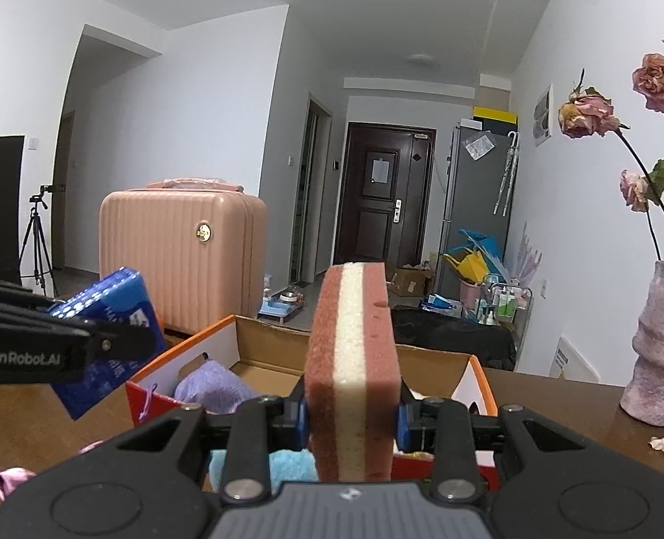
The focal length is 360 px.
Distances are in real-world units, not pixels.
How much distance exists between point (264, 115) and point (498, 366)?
97.35 inches

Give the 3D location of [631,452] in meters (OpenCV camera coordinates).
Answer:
(0.377, 0.223, 0.292)

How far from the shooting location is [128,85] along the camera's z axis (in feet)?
9.82

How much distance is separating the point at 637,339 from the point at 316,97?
3.71 meters

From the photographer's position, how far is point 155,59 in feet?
9.41

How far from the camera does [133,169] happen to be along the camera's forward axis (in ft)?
10.11

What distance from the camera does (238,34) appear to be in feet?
8.57

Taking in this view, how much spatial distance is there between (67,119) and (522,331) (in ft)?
16.90

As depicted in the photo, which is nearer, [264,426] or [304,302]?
[264,426]

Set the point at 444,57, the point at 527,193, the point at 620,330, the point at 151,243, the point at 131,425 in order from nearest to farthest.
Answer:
the point at 131,425, the point at 151,243, the point at 620,330, the point at 527,193, the point at 444,57

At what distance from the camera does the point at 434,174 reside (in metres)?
4.43

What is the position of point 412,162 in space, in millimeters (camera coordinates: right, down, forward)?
(1029, -1402, 4502)

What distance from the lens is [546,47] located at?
171.1 centimetres

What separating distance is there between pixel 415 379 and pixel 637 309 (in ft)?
2.59

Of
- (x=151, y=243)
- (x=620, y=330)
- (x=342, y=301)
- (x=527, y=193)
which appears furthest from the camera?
(x=527, y=193)

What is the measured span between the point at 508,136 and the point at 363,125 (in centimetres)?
234.8

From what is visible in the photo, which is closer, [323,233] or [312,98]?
[312,98]

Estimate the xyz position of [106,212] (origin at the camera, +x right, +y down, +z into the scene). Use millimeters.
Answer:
(-406, -110, 556)

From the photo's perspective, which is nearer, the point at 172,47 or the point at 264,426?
the point at 264,426

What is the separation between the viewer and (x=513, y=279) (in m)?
2.18

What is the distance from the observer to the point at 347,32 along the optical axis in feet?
9.68

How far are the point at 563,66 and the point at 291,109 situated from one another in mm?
2295

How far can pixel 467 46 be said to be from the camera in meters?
2.77
